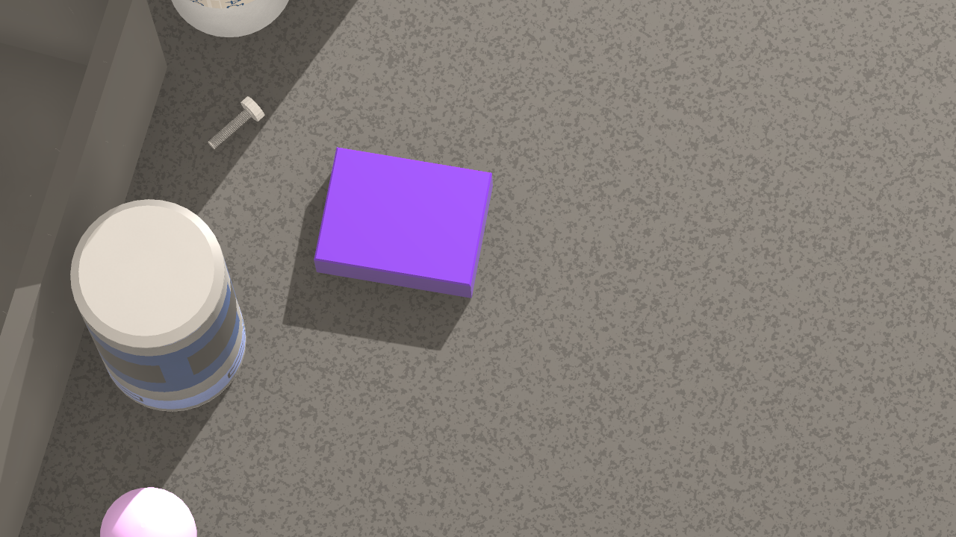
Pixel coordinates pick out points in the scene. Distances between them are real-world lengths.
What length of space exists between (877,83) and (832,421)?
163 millimetres

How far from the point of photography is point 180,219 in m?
1.623

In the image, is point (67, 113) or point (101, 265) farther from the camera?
point (67, 113)

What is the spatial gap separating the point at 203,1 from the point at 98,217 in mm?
148

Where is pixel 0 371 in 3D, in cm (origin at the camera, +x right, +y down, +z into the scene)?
(-20.2, 4.4, 160.9)

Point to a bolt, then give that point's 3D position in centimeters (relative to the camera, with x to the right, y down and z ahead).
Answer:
[238, 121], at (-11.1, -6.8, 175.5)

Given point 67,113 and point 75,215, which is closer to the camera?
point 75,215

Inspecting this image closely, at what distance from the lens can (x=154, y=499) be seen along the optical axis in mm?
1676

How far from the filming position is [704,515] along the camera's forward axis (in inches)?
67.21

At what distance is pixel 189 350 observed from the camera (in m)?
1.634

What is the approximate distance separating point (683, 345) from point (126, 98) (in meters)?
0.276

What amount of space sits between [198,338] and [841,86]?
33.9 centimetres

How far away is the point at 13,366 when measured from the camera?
63.35 inches

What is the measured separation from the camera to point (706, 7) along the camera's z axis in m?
1.774

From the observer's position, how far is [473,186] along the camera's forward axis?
5.675ft

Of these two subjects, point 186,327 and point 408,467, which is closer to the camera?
point 186,327

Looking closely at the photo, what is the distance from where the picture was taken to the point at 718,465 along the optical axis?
1.713m

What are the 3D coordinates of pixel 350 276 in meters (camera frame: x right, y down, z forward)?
(-0.058, 0.004, 1.738)

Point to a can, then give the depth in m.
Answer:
[159, 304], 1.613 m
